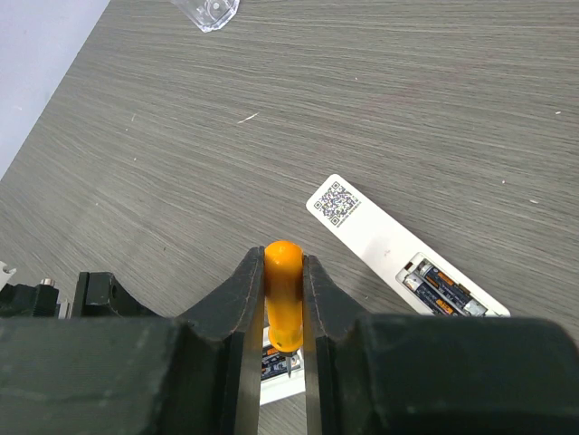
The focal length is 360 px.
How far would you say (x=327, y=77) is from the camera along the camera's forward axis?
0.328 metres

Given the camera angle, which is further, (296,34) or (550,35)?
(296,34)

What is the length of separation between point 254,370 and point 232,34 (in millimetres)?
412

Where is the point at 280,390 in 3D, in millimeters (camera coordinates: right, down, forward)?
(-7, 116, 236)

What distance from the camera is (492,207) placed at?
0.759 feet

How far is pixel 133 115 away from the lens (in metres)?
0.451

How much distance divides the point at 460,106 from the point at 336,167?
10.3 centimetres

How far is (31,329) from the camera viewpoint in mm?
33

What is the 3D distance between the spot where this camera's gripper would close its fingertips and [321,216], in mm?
116

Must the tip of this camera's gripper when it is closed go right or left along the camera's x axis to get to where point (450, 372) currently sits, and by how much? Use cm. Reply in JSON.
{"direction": "right", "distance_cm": 1.7}

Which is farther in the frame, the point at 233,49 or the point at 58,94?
the point at 58,94

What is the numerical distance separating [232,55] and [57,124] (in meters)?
0.323

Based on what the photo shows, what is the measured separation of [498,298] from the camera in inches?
8.42

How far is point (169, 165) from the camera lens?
0.388 m

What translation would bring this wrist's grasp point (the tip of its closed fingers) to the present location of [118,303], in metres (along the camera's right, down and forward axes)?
(-0.100, 0.033, 0.060)

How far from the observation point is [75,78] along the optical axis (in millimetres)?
557

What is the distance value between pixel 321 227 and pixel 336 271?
38 mm

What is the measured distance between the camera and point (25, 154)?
55.1cm

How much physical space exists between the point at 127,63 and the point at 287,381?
1.572ft

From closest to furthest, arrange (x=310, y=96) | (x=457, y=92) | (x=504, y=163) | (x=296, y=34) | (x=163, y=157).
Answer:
1. (x=504, y=163)
2. (x=457, y=92)
3. (x=310, y=96)
4. (x=296, y=34)
5. (x=163, y=157)

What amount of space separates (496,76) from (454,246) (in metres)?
0.132

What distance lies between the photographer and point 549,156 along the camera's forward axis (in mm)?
226

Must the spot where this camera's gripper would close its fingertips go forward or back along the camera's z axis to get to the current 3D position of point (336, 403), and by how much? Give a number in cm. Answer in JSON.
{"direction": "back", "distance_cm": 9.6}

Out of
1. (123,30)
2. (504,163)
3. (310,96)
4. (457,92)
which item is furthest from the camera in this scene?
(123,30)

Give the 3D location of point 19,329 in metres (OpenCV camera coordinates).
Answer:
(-0.026, 0.011, 0.033)

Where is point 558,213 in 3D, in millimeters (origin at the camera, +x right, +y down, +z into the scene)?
(163, -2, 214)

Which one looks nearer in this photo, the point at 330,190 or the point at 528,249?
the point at 528,249
